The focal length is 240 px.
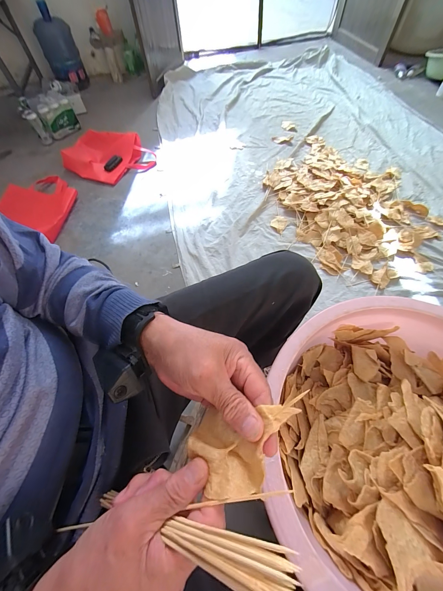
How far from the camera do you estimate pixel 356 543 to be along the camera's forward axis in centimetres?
26.5

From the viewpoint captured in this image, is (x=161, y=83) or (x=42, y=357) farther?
(x=161, y=83)

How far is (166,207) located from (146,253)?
0.25m

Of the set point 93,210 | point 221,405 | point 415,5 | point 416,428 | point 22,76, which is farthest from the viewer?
point 415,5

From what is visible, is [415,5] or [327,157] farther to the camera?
[415,5]

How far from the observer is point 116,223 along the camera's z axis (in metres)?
1.06

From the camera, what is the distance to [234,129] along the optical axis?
137.8 cm

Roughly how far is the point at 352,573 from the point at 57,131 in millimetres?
1857

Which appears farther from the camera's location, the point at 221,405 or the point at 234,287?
the point at 234,287

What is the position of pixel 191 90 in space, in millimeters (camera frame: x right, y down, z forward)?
(-189, -1309, 1536)

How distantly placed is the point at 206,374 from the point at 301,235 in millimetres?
920

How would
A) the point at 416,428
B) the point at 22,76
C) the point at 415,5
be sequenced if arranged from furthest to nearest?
1. the point at 415,5
2. the point at 22,76
3. the point at 416,428

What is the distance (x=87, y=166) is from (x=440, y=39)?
239.7 cm

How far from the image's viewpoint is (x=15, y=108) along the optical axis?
57.69 inches

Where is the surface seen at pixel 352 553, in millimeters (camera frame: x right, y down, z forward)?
(142, 280, 261)

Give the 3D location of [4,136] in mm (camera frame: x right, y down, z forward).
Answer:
(-1181, -862, 1308)

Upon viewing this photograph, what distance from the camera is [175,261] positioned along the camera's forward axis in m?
0.97

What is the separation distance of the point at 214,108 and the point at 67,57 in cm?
88.9

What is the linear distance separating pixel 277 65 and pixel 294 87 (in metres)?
0.28

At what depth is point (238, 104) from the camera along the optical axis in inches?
59.10

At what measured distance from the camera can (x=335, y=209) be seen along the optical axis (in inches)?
38.82

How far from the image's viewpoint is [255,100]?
5.040 feet

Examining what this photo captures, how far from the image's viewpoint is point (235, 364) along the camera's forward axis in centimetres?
21.5
